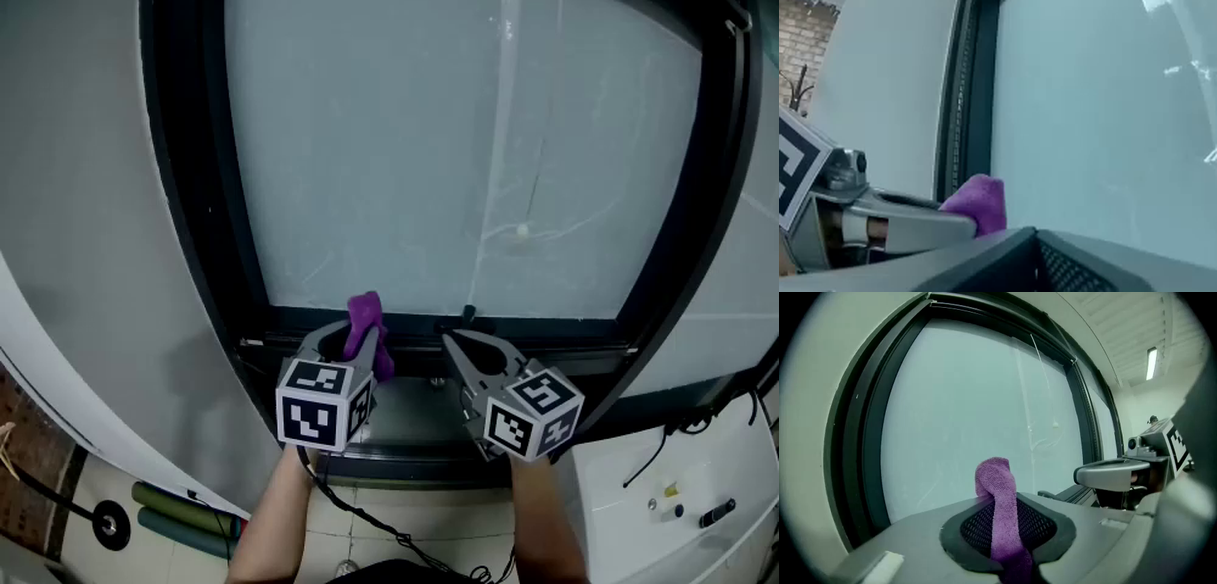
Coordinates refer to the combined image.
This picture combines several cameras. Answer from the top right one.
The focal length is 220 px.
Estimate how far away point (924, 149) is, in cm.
45.0
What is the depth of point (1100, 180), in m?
0.268
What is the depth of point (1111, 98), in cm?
27.6
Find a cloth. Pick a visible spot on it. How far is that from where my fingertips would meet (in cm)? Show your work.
Where the fingertips would meet: pixel (1016, 225), depth ~ 10.7 cm
Cloth: pixel (976, 200), depth ~ 19.2 cm
Forward = object depth - fingertip depth = 19.2 - 10.7 = 8.5 cm
Right of the fingertips ~ -4.2 cm
Down from the fingertips ~ 1.9 cm
Straight-line distance = sqrt(forward**2 + right**2 + down**2) = sqrt(8.5**2 + (-4.2)**2 + 1.9**2) = 9.7 cm
